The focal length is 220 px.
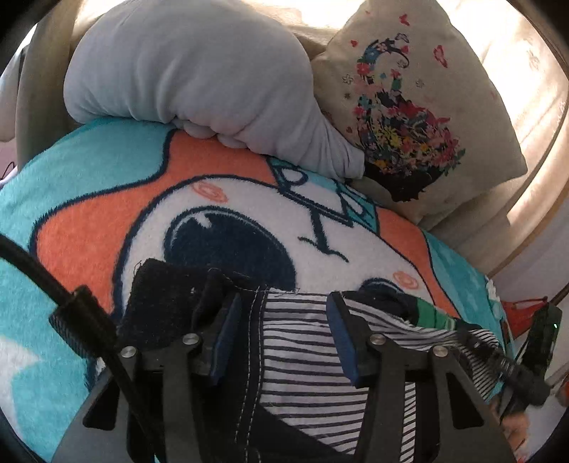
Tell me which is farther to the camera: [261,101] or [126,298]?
[261,101]

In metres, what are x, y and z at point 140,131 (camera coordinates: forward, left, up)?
(0.198, 0.172, 0.129)

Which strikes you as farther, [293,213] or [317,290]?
[293,213]

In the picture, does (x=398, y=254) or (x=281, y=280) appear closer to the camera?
(x=281, y=280)

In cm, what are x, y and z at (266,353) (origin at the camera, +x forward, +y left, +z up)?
(10.8, 1.0, -6.2)

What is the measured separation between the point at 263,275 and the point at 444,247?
0.421 meters

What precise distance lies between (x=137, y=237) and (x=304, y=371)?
138 mm

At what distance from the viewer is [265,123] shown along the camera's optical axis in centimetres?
21.0

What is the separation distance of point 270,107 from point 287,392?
23.9cm

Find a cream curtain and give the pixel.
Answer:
(533,89)

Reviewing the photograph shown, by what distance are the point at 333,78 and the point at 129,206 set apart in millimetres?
254

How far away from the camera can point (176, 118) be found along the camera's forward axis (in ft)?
0.724

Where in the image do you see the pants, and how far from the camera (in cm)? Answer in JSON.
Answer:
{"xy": [299, 353], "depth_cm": 11.4}

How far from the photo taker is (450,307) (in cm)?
25.0

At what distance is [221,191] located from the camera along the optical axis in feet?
0.633

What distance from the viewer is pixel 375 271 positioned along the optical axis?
21.5cm

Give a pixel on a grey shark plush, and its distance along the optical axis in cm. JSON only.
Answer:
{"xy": [199, 78], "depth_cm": 15.7}

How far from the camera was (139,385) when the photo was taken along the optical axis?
51mm

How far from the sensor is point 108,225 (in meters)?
0.119

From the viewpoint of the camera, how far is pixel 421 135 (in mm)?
200
